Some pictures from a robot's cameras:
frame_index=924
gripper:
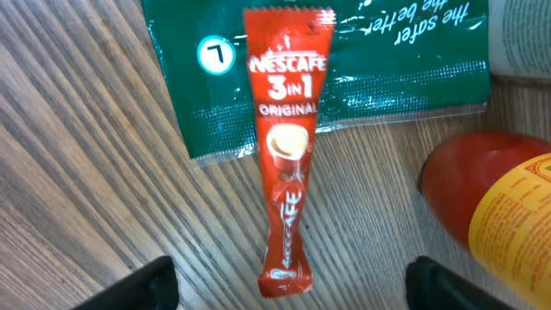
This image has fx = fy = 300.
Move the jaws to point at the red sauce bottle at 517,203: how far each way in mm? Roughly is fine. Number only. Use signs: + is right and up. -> (82, 12)
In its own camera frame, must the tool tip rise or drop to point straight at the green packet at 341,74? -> up
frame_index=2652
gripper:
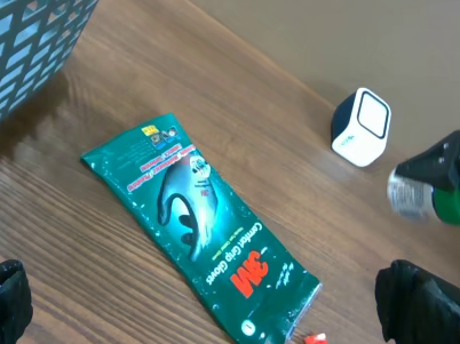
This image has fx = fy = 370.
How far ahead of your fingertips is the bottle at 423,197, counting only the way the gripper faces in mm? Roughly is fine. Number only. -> 259
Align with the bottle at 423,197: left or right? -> right
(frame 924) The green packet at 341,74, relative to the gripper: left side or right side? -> right
